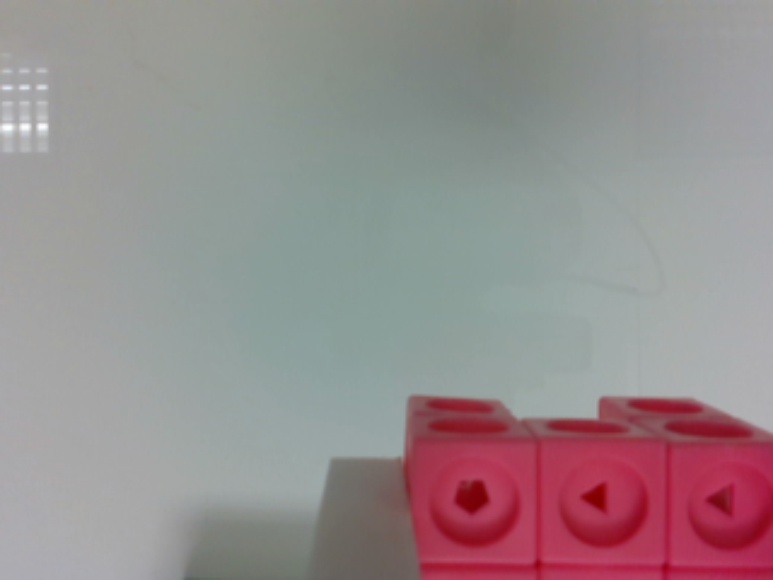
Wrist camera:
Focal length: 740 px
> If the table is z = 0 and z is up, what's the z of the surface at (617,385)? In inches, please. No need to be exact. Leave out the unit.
0
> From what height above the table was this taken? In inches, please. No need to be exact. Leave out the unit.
10
